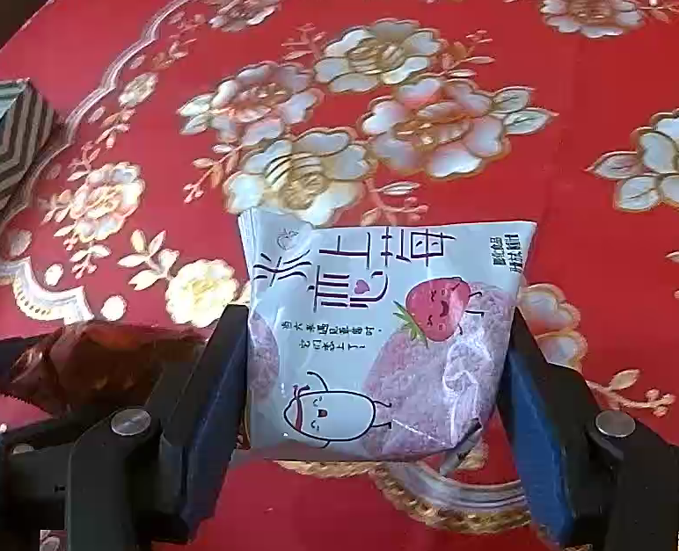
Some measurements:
| pixel (x=70, y=56) depth estimate | 0.35 meters |
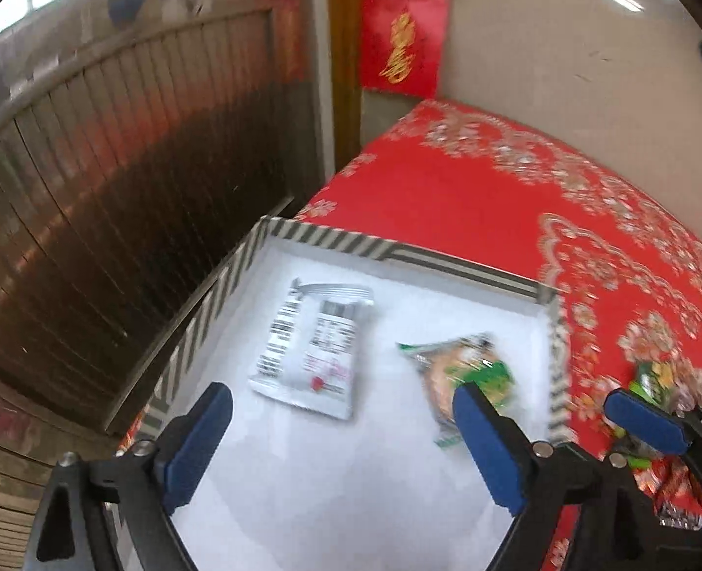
| pixel (x=563, y=125) depth estimate | 0.43 meters |
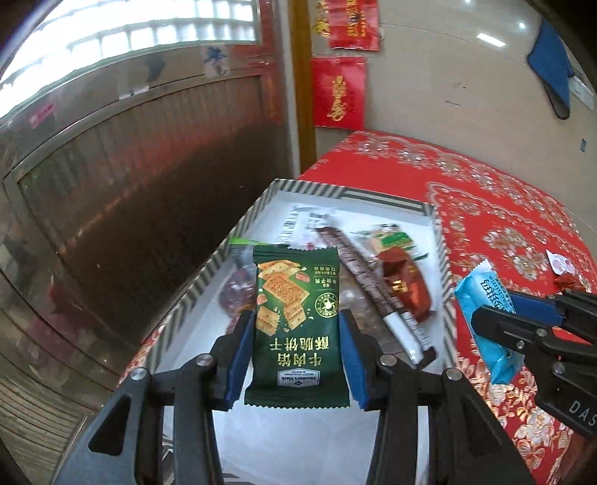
| pixel (x=314, y=382) depth estimate | 0.10 meters |
